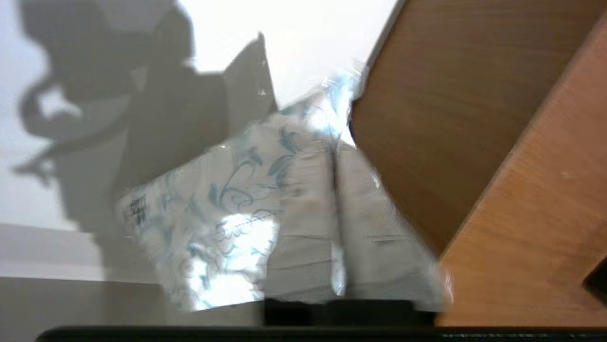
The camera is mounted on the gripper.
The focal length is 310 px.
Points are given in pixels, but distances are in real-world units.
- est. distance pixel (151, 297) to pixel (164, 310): 3.4 centimetres.
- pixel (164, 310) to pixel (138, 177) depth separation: 7.9 centimetres.
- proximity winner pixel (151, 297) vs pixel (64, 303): Pixel (64, 303).
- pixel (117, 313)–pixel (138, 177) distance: 23.0 centimetres.
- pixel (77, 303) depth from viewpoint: 46.7 centimetres.
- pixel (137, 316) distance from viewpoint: 49.5 centimetres.
